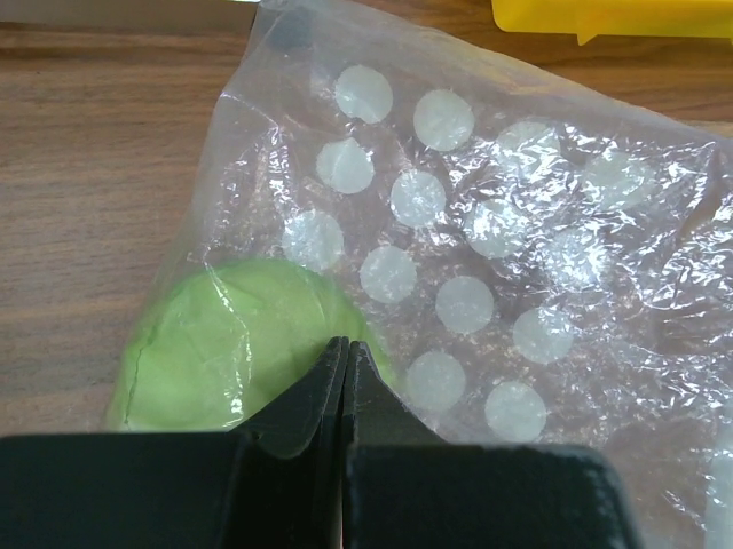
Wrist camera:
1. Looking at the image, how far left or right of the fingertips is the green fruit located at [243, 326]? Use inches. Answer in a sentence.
Seen from the wrist camera, the green fruit located at [243, 326] is offset from the fingertips by 1.4 inches left.
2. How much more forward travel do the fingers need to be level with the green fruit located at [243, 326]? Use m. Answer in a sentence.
Along the gripper's pointing direction, the green fruit located at [243, 326] lies ahead of the fingertips by 0.006 meters.
